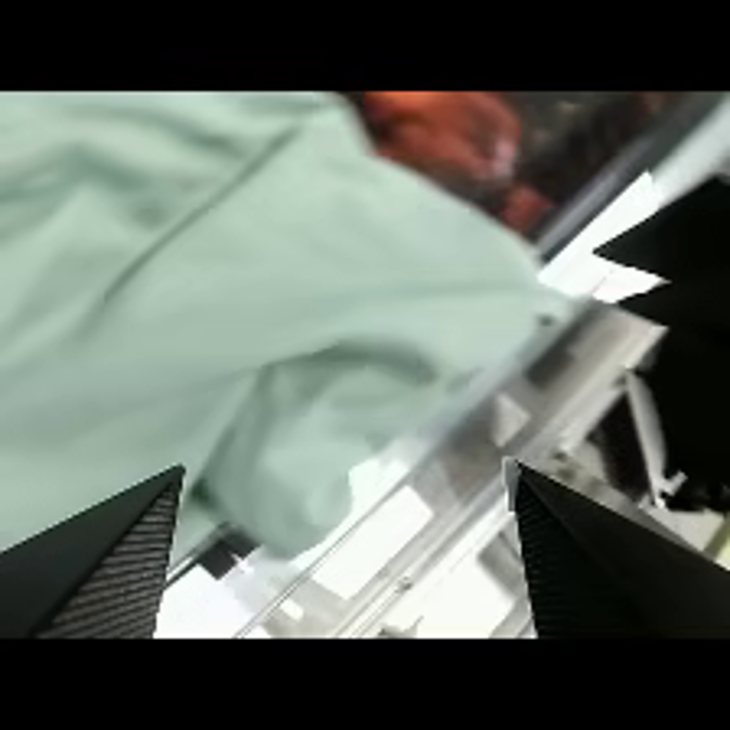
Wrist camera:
In the real scene, point (422, 353) and point (321, 444) are separated by 8.5 centimeters, point to point.
A straight line from point (265, 343) to point (285, 164) would be 9.0 centimeters long.
Point (265, 210) and point (298, 568) are 19.8 centimeters apart.
